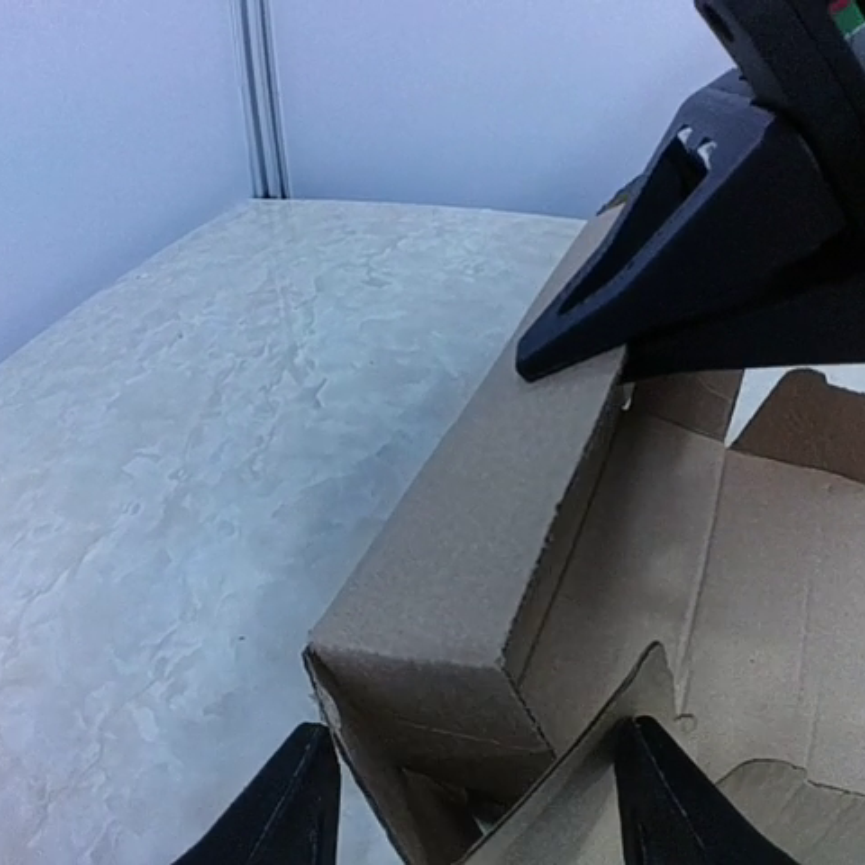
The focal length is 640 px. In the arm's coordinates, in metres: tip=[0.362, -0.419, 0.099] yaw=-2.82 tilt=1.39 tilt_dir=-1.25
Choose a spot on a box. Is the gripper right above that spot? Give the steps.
Box: pixel (819, 563)
Going straight down, the gripper lands at: (474, 748)
Offset right in the image ≈ 0.122 m
Offset up in the image ≈ 0.086 m
Image right, in the arm's axes = (cos(yaw), sin(yaw)) = (cos(-2.82), sin(-2.82)) = (-0.949, -0.316)
Image up, in the arm's axes = (-sin(yaw), cos(yaw)) = (0.316, -0.949)
Move = offset right × image right + offset up × image up = 0.122 × (-0.949, -0.316) + 0.086 × (0.316, -0.949) = (-0.089, -0.120) m
Target = tip + move = (0.362, -0.419) + (-0.089, -0.120) = (0.273, -0.539) m
Length of the move = √((-0.089)² + (-0.120)²) = 0.149 m
Lined up (within 0.02 m)? 0.149 ≥ 0.02, so no
